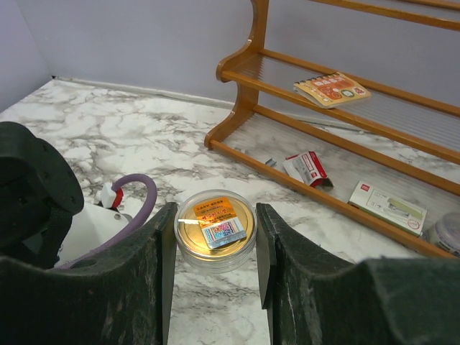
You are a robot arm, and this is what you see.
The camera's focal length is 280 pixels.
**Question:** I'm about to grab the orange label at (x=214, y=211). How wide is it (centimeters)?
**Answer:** 1.8 centimeters.

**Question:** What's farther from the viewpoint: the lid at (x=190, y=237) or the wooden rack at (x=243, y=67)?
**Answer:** The wooden rack.

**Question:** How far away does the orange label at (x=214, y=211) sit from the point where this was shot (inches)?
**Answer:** 5.5 inches.

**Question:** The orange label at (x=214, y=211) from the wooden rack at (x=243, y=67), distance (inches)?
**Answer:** 17.9 inches.

